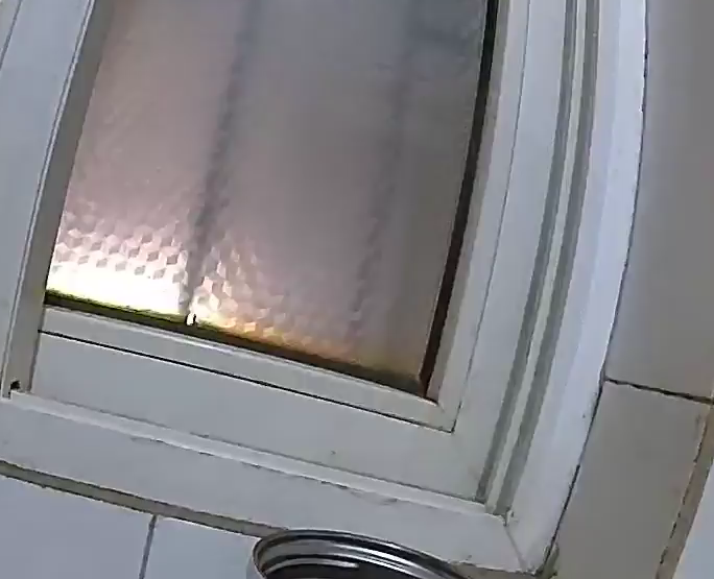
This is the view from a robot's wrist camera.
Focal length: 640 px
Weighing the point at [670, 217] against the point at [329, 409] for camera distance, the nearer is the point at [670, 217].
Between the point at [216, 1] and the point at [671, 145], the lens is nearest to the point at [671, 145].
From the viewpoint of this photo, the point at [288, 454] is 35.4 cm away.
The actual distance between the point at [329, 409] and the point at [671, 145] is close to 24.3 cm.
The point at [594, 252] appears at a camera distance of 32.8 cm.
